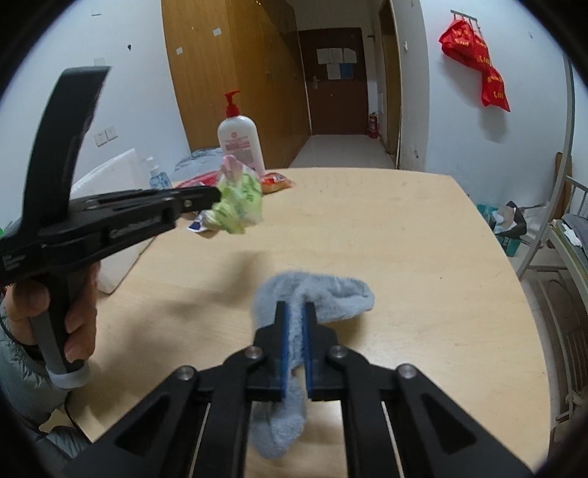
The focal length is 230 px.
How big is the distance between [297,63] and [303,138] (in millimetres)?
1305

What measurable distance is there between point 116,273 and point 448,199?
56.4 cm

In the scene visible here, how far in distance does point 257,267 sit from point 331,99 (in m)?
3.972

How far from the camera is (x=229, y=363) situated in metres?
0.071

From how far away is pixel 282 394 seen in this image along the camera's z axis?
6.5 centimetres

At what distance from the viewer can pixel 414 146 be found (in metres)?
1.459

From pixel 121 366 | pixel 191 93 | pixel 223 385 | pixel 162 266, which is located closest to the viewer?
pixel 223 385

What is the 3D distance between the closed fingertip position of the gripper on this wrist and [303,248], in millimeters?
154

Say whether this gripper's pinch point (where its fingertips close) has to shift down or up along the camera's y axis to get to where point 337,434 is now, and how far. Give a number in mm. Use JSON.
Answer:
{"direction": "down", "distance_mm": 96}

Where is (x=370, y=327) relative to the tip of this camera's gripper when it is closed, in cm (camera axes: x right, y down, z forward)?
(6.7, 3.2, 5.6)

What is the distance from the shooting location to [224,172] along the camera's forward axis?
19.4cm

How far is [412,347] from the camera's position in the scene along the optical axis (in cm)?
16.2

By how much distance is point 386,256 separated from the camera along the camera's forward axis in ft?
0.818

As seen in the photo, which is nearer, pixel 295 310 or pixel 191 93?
pixel 295 310

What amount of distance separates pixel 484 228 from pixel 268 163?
6.279ft

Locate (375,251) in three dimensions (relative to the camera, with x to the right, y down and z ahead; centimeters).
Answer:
(9.7, 0.1, 25.7)

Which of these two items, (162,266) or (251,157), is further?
(251,157)

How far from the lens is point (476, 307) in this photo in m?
0.173

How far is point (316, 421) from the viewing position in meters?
0.130

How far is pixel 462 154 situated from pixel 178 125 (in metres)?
2.163

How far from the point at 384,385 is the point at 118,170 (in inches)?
15.49

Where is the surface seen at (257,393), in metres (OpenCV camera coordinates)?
(-0.013, 0.048, 0.064)

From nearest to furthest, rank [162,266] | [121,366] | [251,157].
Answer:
[121,366] < [162,266] < [251,157]

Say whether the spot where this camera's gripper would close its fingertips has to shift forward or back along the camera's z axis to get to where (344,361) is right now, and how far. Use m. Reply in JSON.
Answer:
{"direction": "back", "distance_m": 0.057}

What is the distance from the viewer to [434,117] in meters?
1.030

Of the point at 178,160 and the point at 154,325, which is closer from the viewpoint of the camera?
the point at 154,325

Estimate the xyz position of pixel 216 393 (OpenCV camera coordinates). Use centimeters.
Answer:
(-2.4, 4.4, 5.6)
